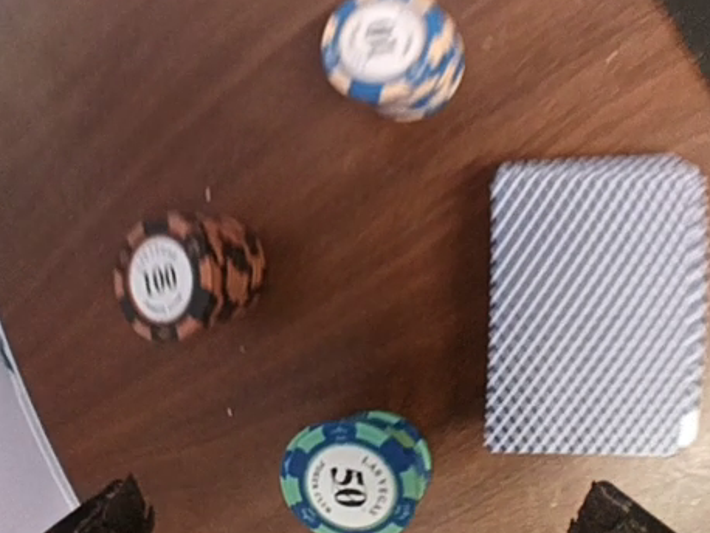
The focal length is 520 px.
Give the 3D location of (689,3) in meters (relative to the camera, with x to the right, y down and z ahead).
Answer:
(0.122, -0.095, 0.147)

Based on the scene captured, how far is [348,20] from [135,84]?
0.114 metres

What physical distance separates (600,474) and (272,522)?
12.6 centimetres

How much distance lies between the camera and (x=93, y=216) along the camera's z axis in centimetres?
21.9

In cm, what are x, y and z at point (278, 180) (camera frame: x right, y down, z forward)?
(-2.9, -3.2, 19.2)

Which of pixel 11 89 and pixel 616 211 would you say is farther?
pixel 11 89

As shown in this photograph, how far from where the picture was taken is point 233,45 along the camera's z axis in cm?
20.0

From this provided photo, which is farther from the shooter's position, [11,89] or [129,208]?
[11,89]

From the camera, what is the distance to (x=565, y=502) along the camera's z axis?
16.0 centimetres

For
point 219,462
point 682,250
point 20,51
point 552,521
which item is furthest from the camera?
point 20,51

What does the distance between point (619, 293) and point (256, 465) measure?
0.477ft

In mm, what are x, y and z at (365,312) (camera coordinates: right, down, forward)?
(4, 16, 182)

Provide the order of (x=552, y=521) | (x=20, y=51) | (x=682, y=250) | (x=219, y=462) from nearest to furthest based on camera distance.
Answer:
(x=682, y=250)
(x=552, y=521)
(x=219, y=462)
(x=20, y=51)

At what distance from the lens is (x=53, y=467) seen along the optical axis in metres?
0.254

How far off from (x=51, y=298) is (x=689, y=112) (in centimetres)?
28.4

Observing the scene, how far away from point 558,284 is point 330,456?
0.083 meters

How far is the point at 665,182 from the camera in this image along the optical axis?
0.445 ft

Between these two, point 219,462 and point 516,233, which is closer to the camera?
point 516,233

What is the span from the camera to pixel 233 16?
0.201 meters

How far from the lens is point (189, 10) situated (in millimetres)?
208

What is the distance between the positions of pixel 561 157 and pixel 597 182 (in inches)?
0.96

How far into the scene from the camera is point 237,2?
20.1cm

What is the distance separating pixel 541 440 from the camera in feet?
0.477
